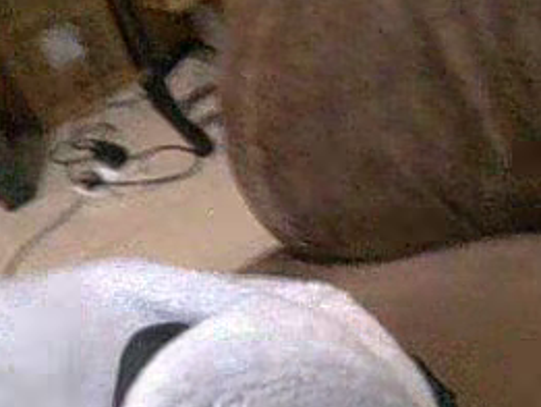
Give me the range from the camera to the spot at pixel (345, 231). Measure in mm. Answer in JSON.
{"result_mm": 729}
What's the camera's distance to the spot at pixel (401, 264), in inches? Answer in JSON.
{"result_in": 28.7}
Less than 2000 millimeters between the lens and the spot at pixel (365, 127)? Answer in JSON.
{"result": true}
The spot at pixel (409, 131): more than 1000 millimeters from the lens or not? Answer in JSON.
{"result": false}
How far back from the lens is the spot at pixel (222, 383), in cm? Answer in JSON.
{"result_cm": 5.9}
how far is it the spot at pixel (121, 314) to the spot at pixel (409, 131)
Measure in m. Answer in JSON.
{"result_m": 0.608}
